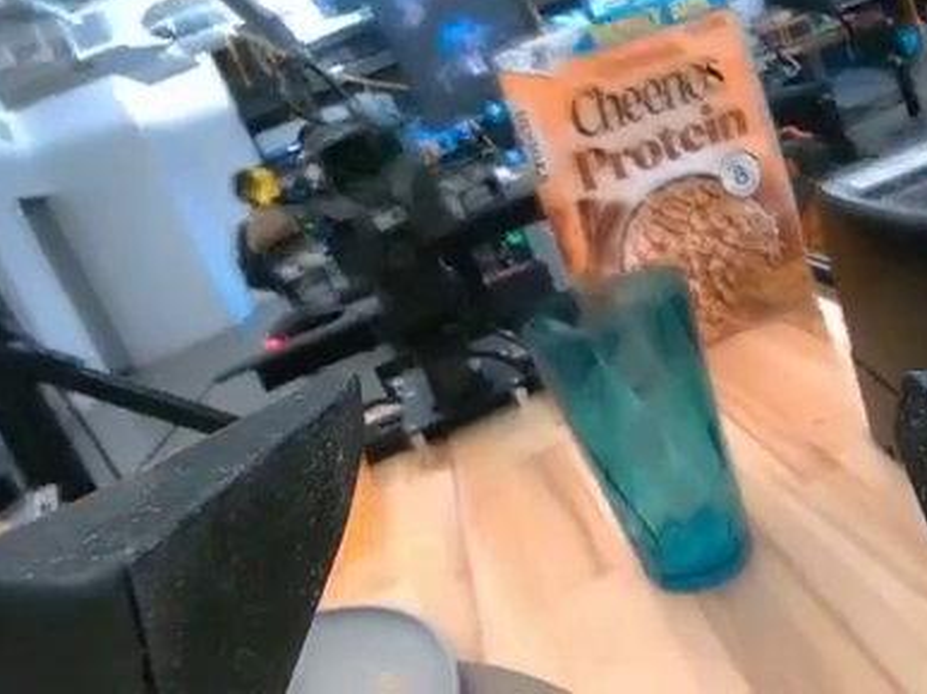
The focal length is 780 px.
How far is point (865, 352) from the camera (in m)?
0.436
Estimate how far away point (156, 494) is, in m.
0.070
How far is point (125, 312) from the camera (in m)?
5.204
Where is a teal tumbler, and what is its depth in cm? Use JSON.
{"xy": [612, 336], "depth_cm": 37.5}
